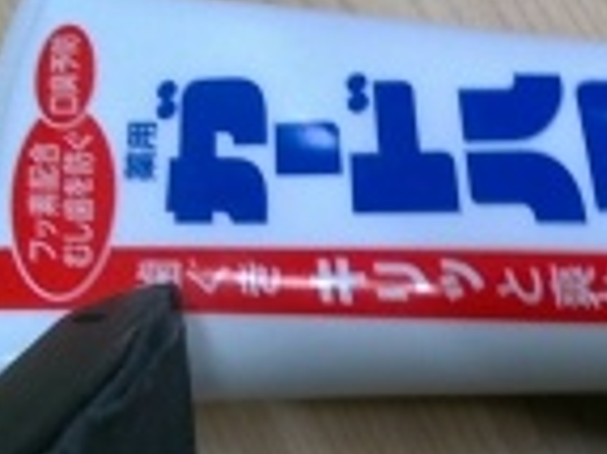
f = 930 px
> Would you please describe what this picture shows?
A white package with large blue Japanese lettering and a red stripe lies on a wood-grain surface, with a dark gripper finger at the lower left.
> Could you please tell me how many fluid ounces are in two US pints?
Two US pints equal 32 US fluid ounces.
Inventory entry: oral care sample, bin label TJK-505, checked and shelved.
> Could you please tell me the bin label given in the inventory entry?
TJK-505
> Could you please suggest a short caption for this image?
White package with blue Japanese lettering
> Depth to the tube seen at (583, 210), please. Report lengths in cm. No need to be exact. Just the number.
9
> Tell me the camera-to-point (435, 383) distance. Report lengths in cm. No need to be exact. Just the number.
10
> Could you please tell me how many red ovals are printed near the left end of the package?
Two red ovals
